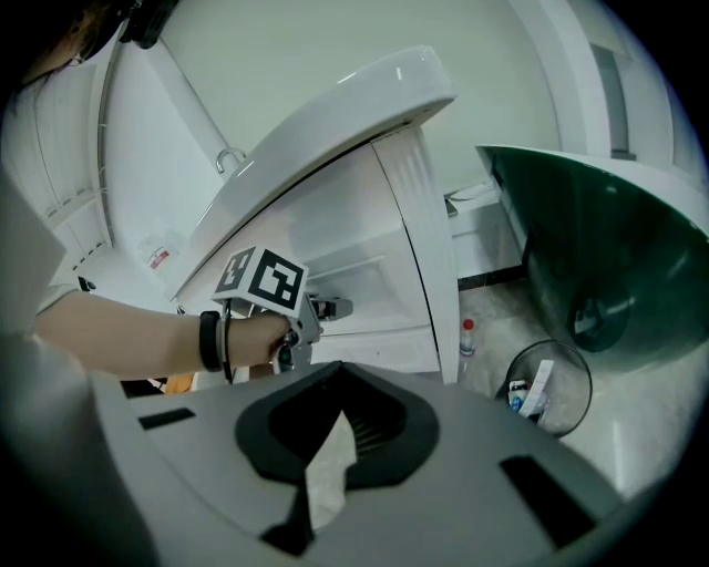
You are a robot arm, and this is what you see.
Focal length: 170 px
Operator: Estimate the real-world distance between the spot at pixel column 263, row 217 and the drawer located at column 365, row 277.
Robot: ~0.171 meters
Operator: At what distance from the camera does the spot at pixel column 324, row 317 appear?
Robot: ~0.231 meters
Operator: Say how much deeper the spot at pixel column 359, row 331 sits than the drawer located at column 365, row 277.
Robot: ~0.113 meters
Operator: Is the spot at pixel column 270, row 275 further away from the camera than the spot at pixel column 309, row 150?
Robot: yes
